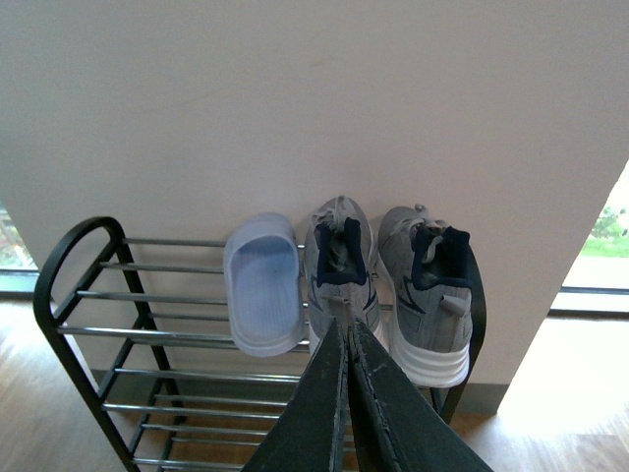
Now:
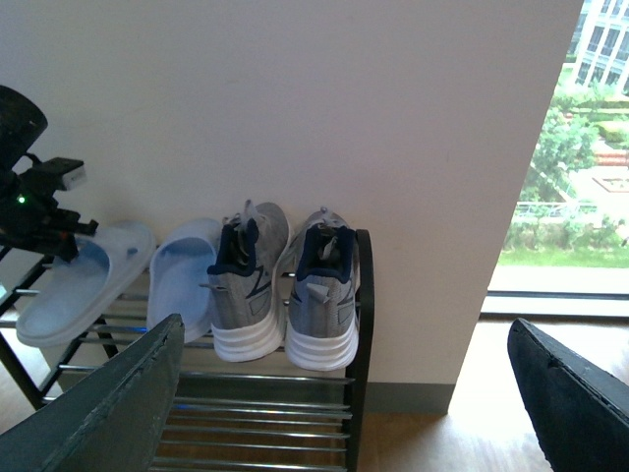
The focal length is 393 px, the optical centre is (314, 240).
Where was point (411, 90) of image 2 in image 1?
[423, 77]
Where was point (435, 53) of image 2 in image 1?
[452, 35]
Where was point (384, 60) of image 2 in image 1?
[395, 43]
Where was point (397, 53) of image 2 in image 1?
[409, 35]
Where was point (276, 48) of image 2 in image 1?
[275, 29]
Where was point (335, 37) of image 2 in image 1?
[340, 17]
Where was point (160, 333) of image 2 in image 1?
on the gripper
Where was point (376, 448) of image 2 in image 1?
hidden
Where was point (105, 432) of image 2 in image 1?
on the gripper
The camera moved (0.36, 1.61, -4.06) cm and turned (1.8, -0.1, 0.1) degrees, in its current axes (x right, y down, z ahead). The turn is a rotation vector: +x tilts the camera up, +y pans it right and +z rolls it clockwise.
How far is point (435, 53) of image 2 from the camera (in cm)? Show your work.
Match in image 1: (452, 35)
Lens distortion: small
Corrected for the turn = (452, 35) rotated by (-1.8, 0.1, -0.1) degrees = (450, 50)
Parallax in x = 450 - 435 = 15 px
Pixels from centre = 450 - 314 = 136 px
Depth = (focal length * move right - pixels from centre * move ahead) / parallax = (393 * 0.36 - 136 * (-4.06)) / 15 = (141.48 - (-552.16)) / 15 = 693.64 / 15 = 46.2 cm
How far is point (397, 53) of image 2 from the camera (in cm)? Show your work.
Match in image 1: (409, 35)
Lens distortion: small
Corrected for the turn = (409, 35) rotated by (-1.8, 0.1, -0.1) degrees = (408, 50)
Parallax in x = 408 - 397 = 11 px
Pixels from centre = 408 - 314 = 94 px
Depth = (focal length * move right - pixels from centre * move ahead) / parallax = (393 * 0.36 - 94 * (-4.06)) / 11 = (141.48 - (-381.64)) / 11 = 523.12 / 11 = 47.6 cm
